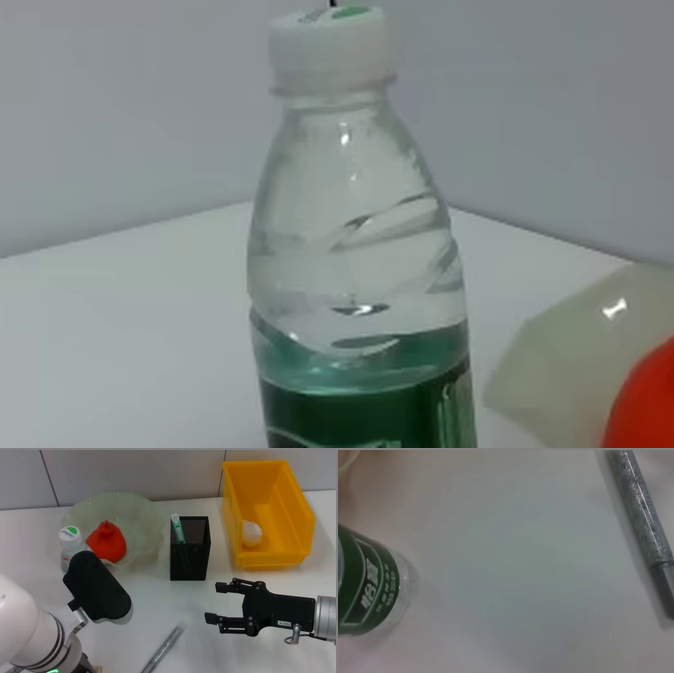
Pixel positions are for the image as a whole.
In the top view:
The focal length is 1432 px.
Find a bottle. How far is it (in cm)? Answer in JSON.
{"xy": [369, 361], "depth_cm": 37.8}
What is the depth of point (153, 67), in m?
0.90
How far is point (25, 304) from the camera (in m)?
0.77
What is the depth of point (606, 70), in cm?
71.4
